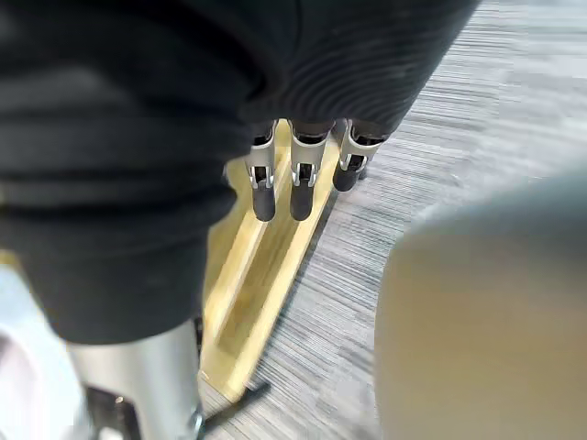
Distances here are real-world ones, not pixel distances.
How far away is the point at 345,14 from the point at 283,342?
2.095 feet

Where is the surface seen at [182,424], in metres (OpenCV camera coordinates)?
(-0.024, 0.046, 0.064)

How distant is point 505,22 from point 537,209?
607 millimetres

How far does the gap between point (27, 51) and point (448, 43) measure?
80 millimetres

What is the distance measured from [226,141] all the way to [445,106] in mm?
644

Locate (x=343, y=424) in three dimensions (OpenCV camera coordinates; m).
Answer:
(0.113, 0.381, 0.539)

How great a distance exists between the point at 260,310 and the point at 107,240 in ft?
1.714

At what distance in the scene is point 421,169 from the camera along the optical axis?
556 millimetres

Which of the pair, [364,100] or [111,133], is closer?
[111,133]

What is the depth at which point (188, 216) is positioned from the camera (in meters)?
0.053

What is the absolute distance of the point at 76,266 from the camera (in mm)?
46

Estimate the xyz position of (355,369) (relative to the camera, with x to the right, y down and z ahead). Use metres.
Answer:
(0.138, 0.277, 0.547)

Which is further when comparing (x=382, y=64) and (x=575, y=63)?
(x=575, y=63)

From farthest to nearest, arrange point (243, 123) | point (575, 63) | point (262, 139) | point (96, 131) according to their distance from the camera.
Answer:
point (575, 63), point (262, 139), point (243, 123), point (96, 131)

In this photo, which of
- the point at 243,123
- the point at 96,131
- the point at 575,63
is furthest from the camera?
the point at 575,63

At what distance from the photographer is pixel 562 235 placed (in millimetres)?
152

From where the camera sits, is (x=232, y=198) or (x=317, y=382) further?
(x=317, y=382)

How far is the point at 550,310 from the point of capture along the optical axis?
14.0 cm

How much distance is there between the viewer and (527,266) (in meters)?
0.151

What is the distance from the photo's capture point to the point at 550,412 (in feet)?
0.420

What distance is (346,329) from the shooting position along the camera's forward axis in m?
0.567

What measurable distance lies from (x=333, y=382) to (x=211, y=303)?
338 mm

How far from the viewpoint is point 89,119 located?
0.129 ft
